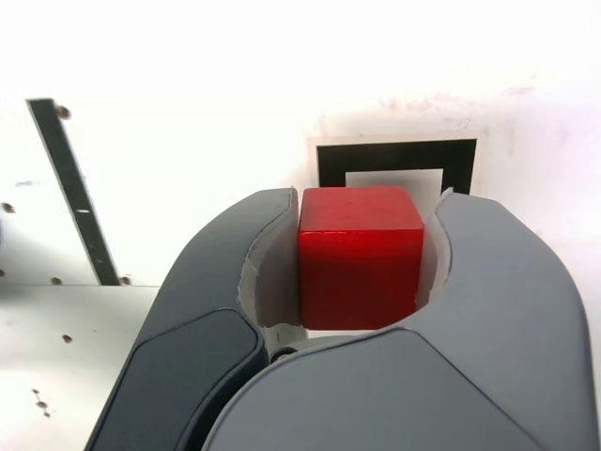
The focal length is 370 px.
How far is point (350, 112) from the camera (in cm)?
22.2
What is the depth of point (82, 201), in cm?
27.2
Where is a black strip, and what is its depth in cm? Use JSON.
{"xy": [42, 108], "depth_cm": 24.2}
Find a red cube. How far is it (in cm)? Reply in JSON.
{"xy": [374, 272], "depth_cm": 11.4}
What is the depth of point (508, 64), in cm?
20.1
